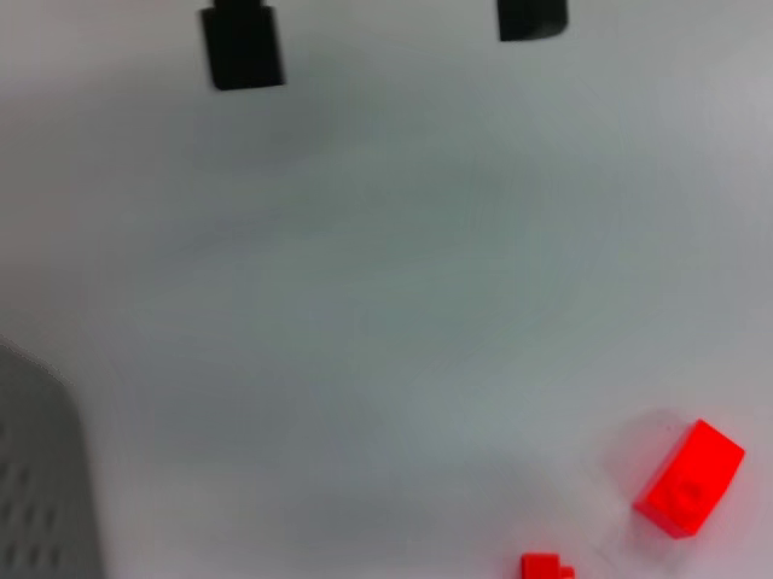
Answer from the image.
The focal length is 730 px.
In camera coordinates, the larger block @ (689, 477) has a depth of 20.5 centimeters.
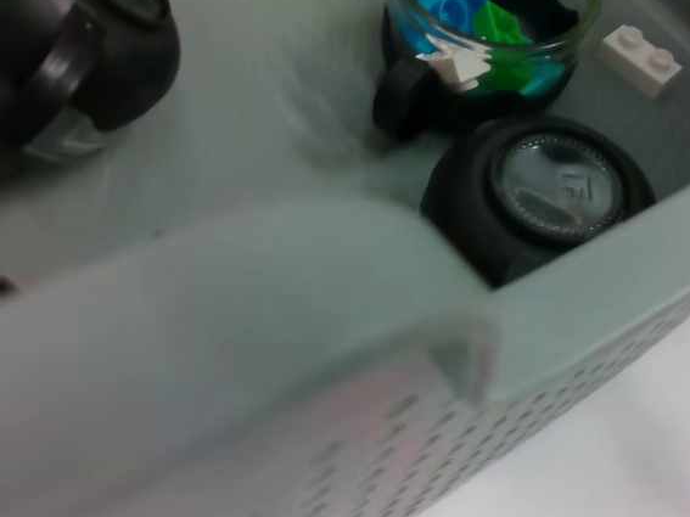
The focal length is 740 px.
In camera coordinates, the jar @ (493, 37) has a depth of 26.7 centimeters.
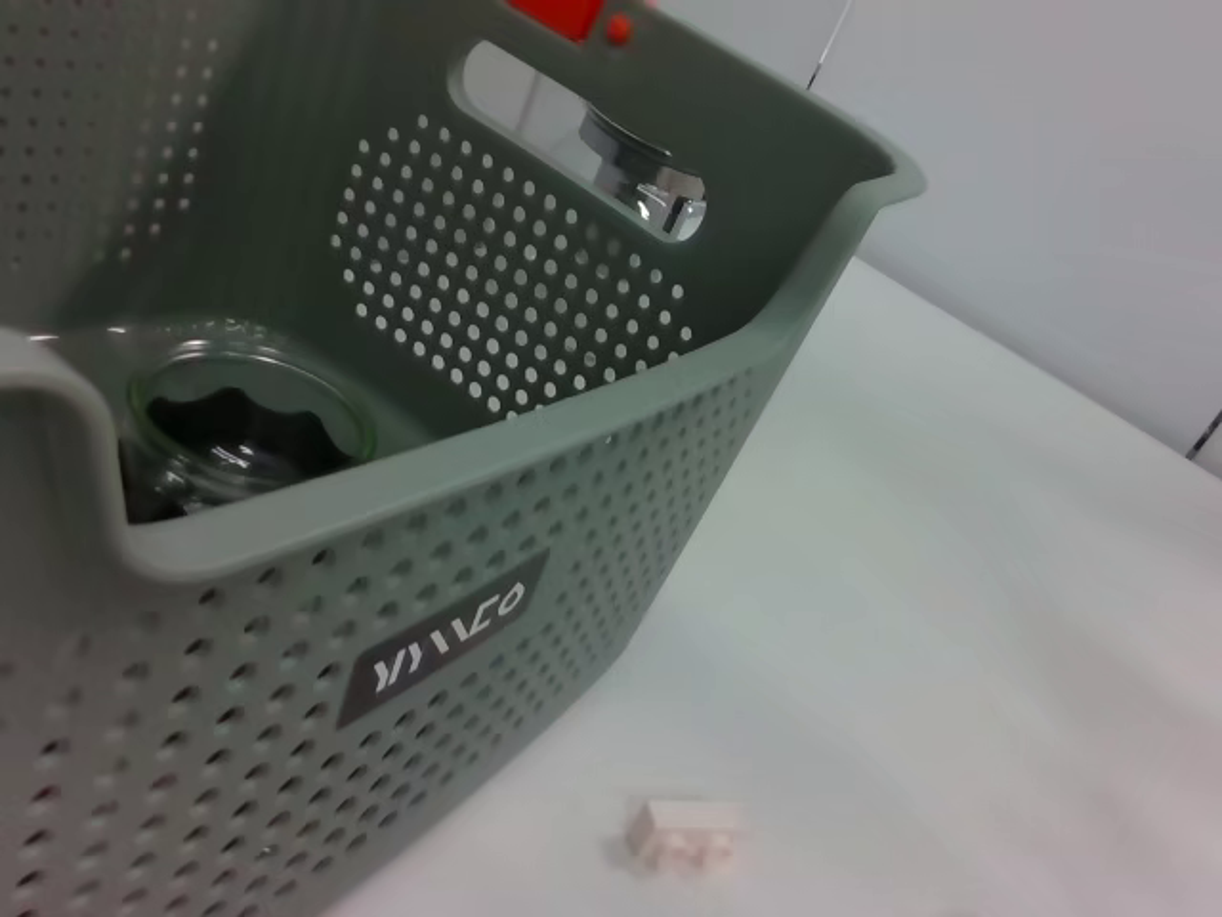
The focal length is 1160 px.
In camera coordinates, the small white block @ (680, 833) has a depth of 34.5 centimeters.
